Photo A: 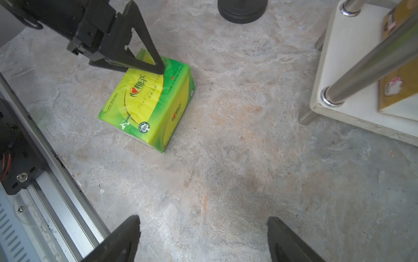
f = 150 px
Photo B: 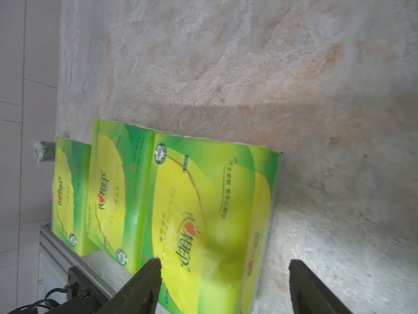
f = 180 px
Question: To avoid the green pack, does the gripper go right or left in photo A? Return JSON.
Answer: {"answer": "right"}

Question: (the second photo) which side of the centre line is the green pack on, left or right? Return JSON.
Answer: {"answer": "left"}

